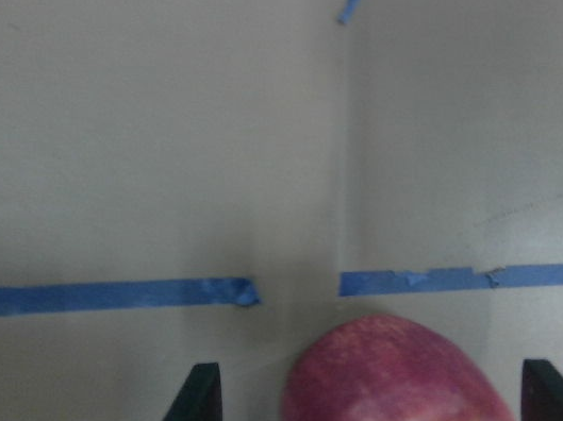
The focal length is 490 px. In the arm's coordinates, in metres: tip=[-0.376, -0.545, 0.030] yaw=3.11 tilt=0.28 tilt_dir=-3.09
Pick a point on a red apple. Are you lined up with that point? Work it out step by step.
Red apple: pixel (382, 384)
Spot straight below the gripper: (367, 372)
Offset right in the image ≈ 0.002 m
Offset up in the image ≈ -0.001 m
Image right, in the arm's axes = (cos(yaw), sin(yaw)) = (cos(3.11), sin(3.11)) = (-1.000, 0.032)
Image up, in the arm's axes = (-sin(yaw), cos(yaw)) = (-0.032, -1.000)
Move = offset right × image right + offset up × image up = 0.002 × (-1.000, 0.032) + (-0.001) × (-0.032, -1.000) = (-0.002, 0.001) m
Goal = tip + move = (-0.376, -0.545) + (-0.002, 0.001) = (-0.378, -0.544) m
Distance to move = √((-0.002)² + 0.001²) = 0.002 m
Lined up (within 0.02 m)? 0.002 < 0.02, so yes
